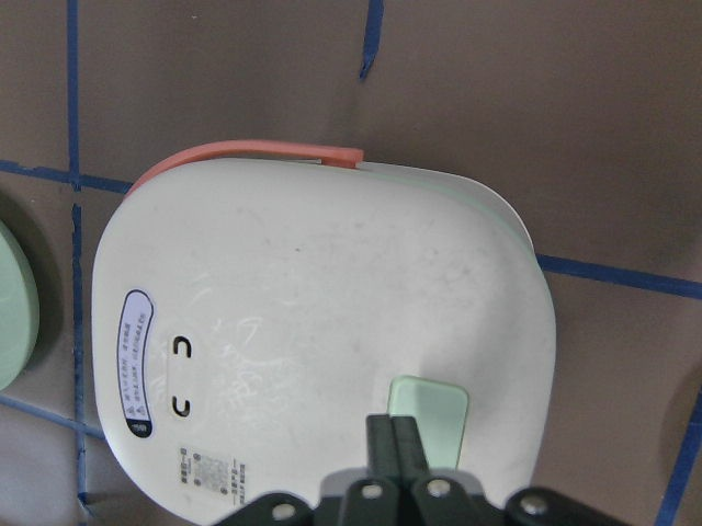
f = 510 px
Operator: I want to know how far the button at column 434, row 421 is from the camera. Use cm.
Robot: 16.7 centimetres or so.
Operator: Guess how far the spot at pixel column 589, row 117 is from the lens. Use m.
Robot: Approximately 0.297 metres.
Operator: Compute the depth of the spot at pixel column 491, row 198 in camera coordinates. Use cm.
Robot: Close to 27.1 centimetres.
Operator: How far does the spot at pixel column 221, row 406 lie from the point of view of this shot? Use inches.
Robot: 7.5 inches from the camera.
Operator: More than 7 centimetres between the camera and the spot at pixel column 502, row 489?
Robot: yes
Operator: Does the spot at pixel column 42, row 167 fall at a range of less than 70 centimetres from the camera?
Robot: yes
